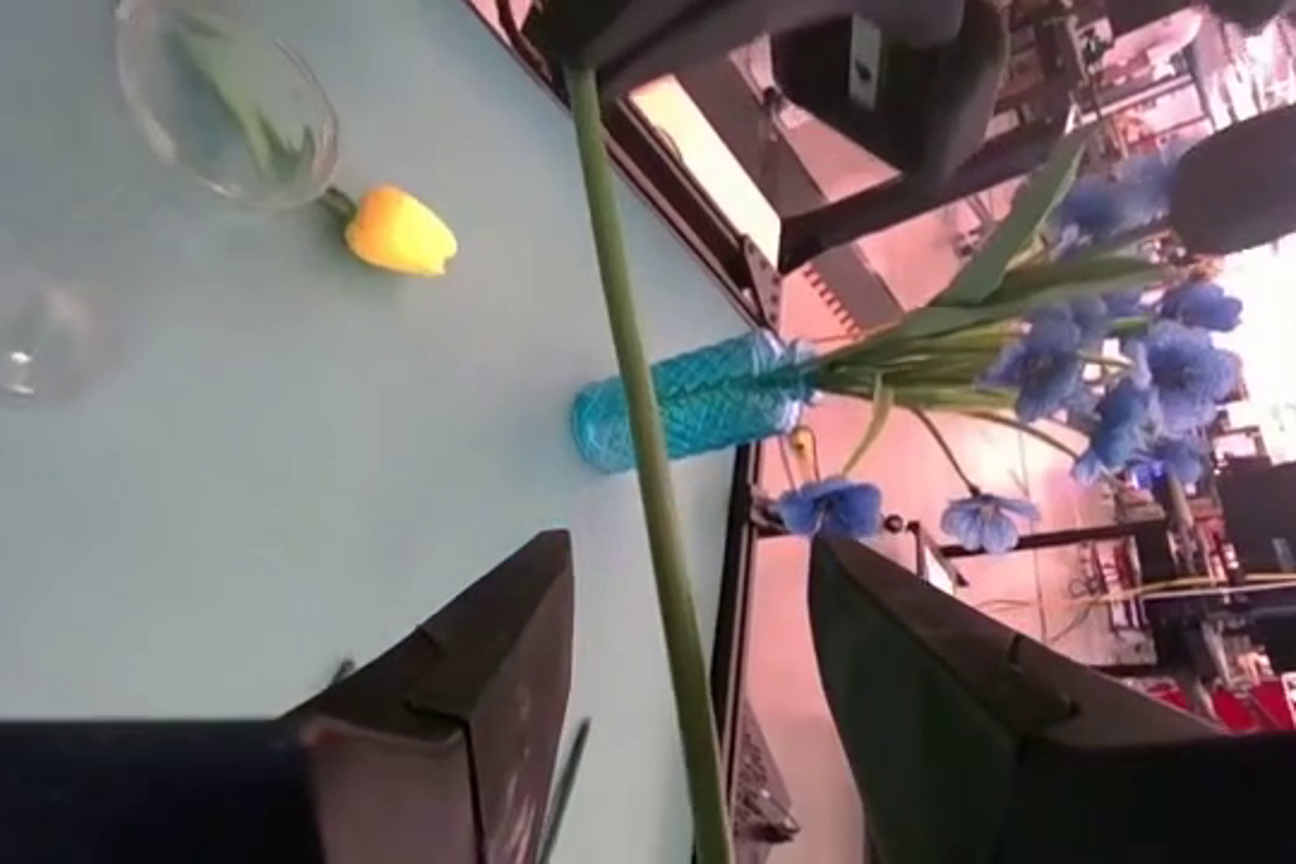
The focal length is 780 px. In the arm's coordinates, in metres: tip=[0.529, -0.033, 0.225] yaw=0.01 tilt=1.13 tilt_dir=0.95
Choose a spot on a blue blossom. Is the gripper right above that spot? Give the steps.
Blue blossom: pixel (836, 505)
Spot straight below the gripper: (93, 698)
Error right in the image ~ 0.130 m
Error up in the image ~ 0.057 m
Image right, in the arm's axes = (cos(yaw), sin(yaw)) = (cos(0.01), sin(0.01)) = (1.000, 0.010)
Image up, in the arm's axes = (-sin(yaw), cos(yaw)) = (-0.010, 1.000)
Move = error right * image right + error up * image up = 0.130 * (1.000, 0.010) + 0.057 * (-0.010, 1.000) = (0.129, 0.058) m
Goal = tip + move = (0.529, -0.033) + (0.129, 0.058) = (0.658, 0.025) m
Length of the move = sqrt(0.129**2 + 0.058**2) = 0.141 m
Lined up (within 0.02 m)? 0.141 >= 0.02, so no
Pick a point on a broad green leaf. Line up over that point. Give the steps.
Broad green leaf: pixel (980, 277)
Spot straight below the gripper: (93, 698)
Error right in the image ~ 0.165 m
Error up in the image ~ 0.142 m
Image right, in the arm's axes = (cos(yaw), sin(yaw)) = (cos(0.01), sin(0.01)) = (1.000, 0.010)
Image up, in the arm's axes = (-sin(yaw), cos(yaw)) = (-0.010, 1.000)
Move = error right * image right + error up * image up = 0.165 * (1.000, 0.010) + 0.142 * (-0.010, 1.000) = (0.164, 0.144) m
Goal = tip + move = (0.529, -0.033) + (0.164, 0.144) = (0.693, 0.111) m
Length of the move = sqrt(0.164**2 + 0.144**2) = 0.218 m
Lined up already (within 0.02 m)? 0.218 >= 0.02, so no
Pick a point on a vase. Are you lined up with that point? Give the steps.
Vase: pixel (730, 392)
Spot straight below the gripper: (93, 698)
Error right in the image ~ 0.204 m
Error up in the image ~ 0.157 m
Image right, in the arm's axes = (cos(yaw), sin(yaw)) = (cos(0.01), sin(0.01)) = (1.000, 0.010)
Image up, in the arm's axes = (-sin(yaw), cos(yaw)) = (-0.010, 1.000)
Move = error right * image right + error up * image up = 0.204 * (1.000, 0.010) + 0.157 * (-0.010, 1.000) = (0.202, 0.159) m
Goal = tip + move = (0.529, -0.033) + (0.202, 0.159) = (0.731, 0.126) m
Length of the move = sqrt(0.202**2 + 0.159**2) = 0.257 m
Lined up (within 0.02 m)? 0.257 >= 0.02, so no
